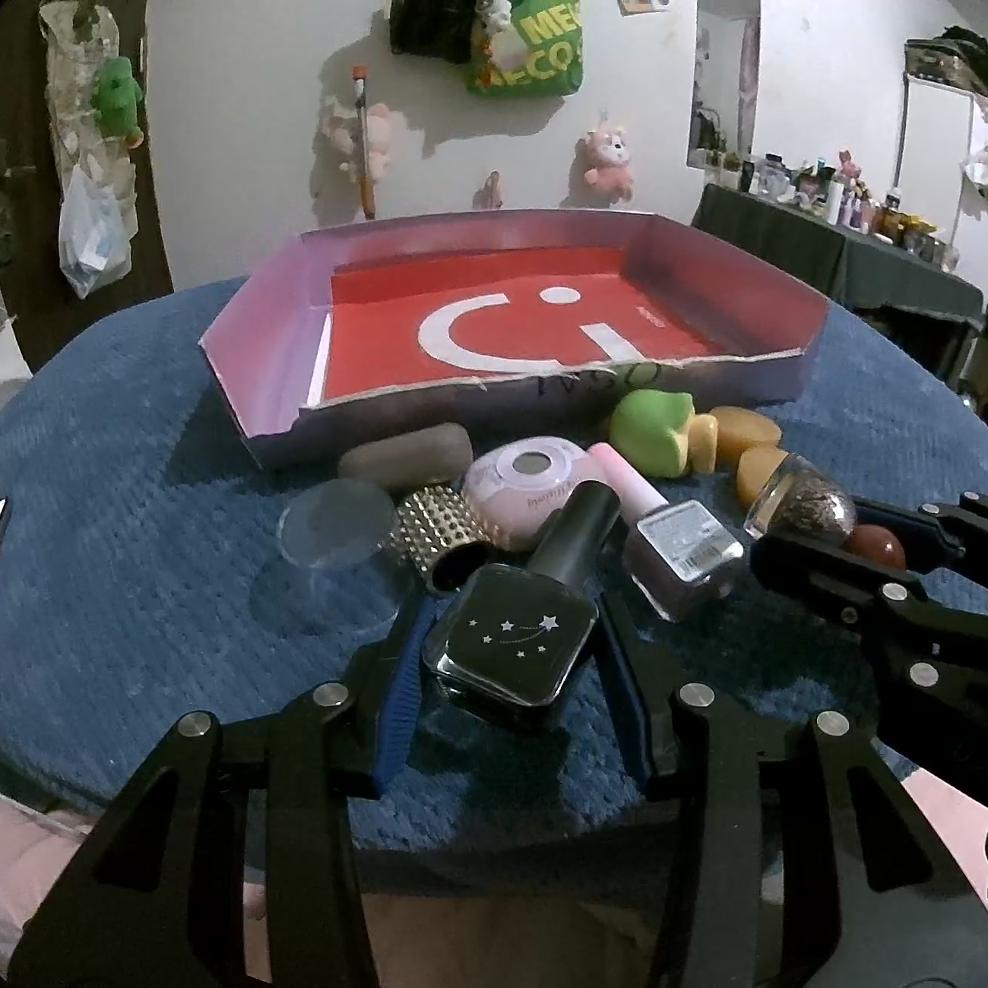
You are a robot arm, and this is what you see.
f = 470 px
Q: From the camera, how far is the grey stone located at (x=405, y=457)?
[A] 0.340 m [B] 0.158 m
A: [B] 0.158 m
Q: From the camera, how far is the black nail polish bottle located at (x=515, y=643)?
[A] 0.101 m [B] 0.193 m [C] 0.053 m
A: [A] 0.101 m
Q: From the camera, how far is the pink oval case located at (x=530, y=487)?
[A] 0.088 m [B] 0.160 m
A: [B] 0.160 m
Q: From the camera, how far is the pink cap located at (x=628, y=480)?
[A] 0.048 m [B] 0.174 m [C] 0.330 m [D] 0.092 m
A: [B] 0.174 m
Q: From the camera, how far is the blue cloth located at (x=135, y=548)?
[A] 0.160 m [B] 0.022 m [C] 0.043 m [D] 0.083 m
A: [A] 0.160 m
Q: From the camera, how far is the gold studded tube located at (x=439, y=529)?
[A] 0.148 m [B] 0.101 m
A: [A] 0.148 m
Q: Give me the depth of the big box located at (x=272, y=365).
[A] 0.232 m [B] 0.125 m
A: [A] 0.232 m
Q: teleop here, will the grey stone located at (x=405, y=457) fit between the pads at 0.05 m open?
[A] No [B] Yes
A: [B] Yes
